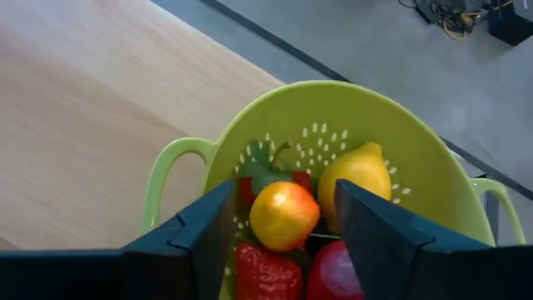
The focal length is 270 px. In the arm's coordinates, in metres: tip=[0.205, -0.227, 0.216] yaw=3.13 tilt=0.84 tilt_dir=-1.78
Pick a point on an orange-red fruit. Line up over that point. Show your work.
Orange-red fruit: at (284, 214)
Spot straight below the gripper: (273, 211)
Gap right in the image ≈ 0.005 m
Gap up in the image ≈ -0.001 m
Image right, in the arm's axes = (cos(yaw), sin(yaw)) = (cos(3.13), sin(3.13)) = (-1.000, 0.012)
Image up, in the arm's axes = (-sin(yaw), cos(yaw)) = (-0.012, -1.000)
Move = gap right × image right + gap up × image up = 0.005 × (-1.000, 0.012) + (-0.001) × (-0.012, -1.000) = (-0.005, 0.001) m
New position = tip + move = (0.205, -0.227) + (-0.005, 0.001) = (0.200, -0.226) m
Length of the move = √((-0.005)² + 0.001²) = 0.005 m
Lined up already (within 0.02 m)? 0.005 < 0.02, so yes
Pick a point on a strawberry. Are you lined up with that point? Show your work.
Strawberry: at (262, 275)
Spot straight below the gripper: (273, 211)
Gap right in the image ≈ -0.003 m
Gap up in the image ≈ -0.028 m
Image right, in the arm's axes = (cos(yaw), sin(yaw)) = (cos(3.13), sin(3.13)) = (-1.000, 0.012)
Image up, in the arm's axes = (-sin(yaw), cos(yaw)) = (-0.012, -1.000)
Move = gap right × image right + gap up × image up = -0.003 × (-1.000, 0.012) + (-0.028) × (-0.012, -1.000) = (0.003, 0.028) m
New position = tip + move = (0.205, -0.227) + (0.003, 0.028) = (0.208, -0.199) m
Length of the move = √(0.003² + 0.028²) = 0.028 m
Lined up (within 0.02 m)? 0.028 ≥ 0.02, so no
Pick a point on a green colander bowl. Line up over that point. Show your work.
Green colander bowl: at (433, 167)
Spot straight below the gripper: (273, 211)
Gap right in the image ≈ 0.102 m
Gap up in the image ≈ 0.032 m
Image right, in the arm's axes = (cos(yaw), sin(yaw)) = (cos(3.13), sin(3.13)) = (-1.000, 0.012)
Image up, in the arm's axes = (-sin(yaw), cos(yaw)) = (-0.012, -1.000)
Move = gap right × image right + gap up × image up = 0.102 × (-1.000, 0.012) + 0.032 × (-0.012, -1.000) = (-0.102, -0.031) m
New position = tip + move = (0.205, -0.227) + (-0.102, -0.031) = (0.103, -0.258) m
Length of the move = √((-0.102)² + (-0.031)²) = 0.107 m
Lined up already (within 0.02 m)? 0.107 ≥ 0.02, so no
